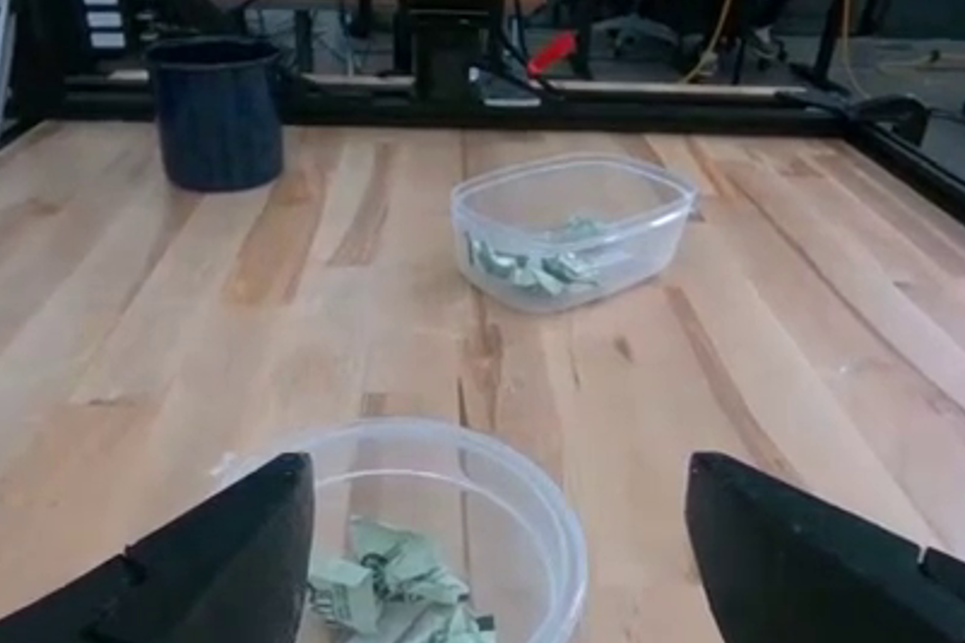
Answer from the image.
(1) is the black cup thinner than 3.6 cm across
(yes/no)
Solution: No.
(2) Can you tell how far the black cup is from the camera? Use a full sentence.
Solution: From the lens, the black cup is about 52.7 cm away.
